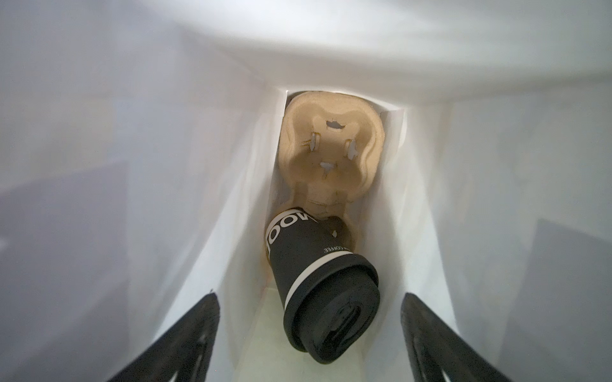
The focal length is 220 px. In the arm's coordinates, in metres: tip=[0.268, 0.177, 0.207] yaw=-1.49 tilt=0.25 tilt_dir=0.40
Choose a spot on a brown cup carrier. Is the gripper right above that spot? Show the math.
Brown cup carrier: at (331, 149)
Spot straight below the gripper: (317, 198)
Error right in the image ~ 0.014 m
Error up in the image ~ 0.049 m
Image right, in the arm's axes = (cos(yaw), sin(yaw)) = (cos(-1.49), sin(-1.49)) = (0.081, -0.997)
Image up, in the arm's axes = (-sin(yaw), cos(yaw)) = (0.997, 0.081)
Move = error right * image right + error up * image up = 0.014 * (0.081, -0.997) + 0.049 * (0.997, 0.081) = (0.050, -0.010) m
New position = tip + move = (0.268, 0.177) + (0.050, -0.010) = (0.318, 0.167) m
Length of the move = sqrt(0.050**2 + (-0.010)**2) = 0.051 m
Lined up (within 0.02 m)? 0.051 >= 0.02, so no
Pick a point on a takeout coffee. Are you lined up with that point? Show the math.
Takeout coffee: at (318, 274)
Spot straight below the gripper: (317, 198)
Error right in the image ~ 0.003 m
Error up in the image ~ -0.027 m
Image right, in the arm's axes = (cos(yaw), sin(yaw)) = (cos(-1.49), sin(-1.49)) = (0.081, -0.997)
Image up, in the arm's axes = (-sin(yaw), cos(yaw)) = (0.997, 0.081)
Move = error right * image right + error up * image up = 0.003 * (0.081, -0.997) + (-0.027) * (0.997, 0.081) = (-0.027, -0.005) m
New position = tip + move = (0.268, 0.177) + (-0.027, -0.005) = (0.241, 0.172) m
Length of the move = sqrt((-0.027)**2 + (-0.005)**2) = 0.027 m
Lined up (within 0.02 m)? 0.027 >= 0.02, so no
